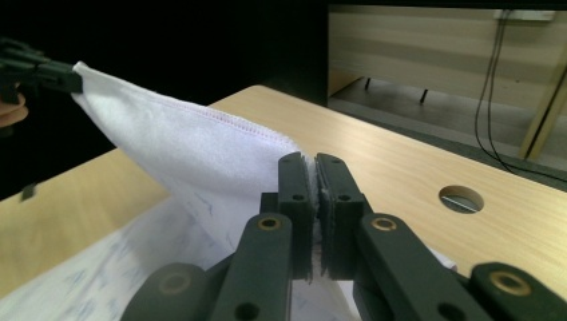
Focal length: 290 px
How far away does the spot at pixel (377, 20) sit from the point where this was shot? (Unit: cm) Leave out the unit. Answer: 147.4
Estimate the true distance between the spot at pixel (395, 153) and the spot at pixel (377, 20). (Unit: cm) Leave out the unit. Answer: 127.2
how far away is the spot at pixel (245, 153) from the camera in this shot
(Unit: cm) Leave out the unit. Answer: 11.8
how much deeper in the frame is the spot at pixel (500, 166) than the spot at pixel (310, 109)
(Unit: cm) Leave out the unit. Answer: 68.6
Work out which of the spot at pixel (419, 48) and the spot at pixel (448, 213) is closer to the camera. Answer: spot at pixel (448, 213)
Measure the spot at pixel (310, 109) to the spot at pixel (500, 166), straight line. (Unit: cm) Leave out the unit. Answer: 115.9
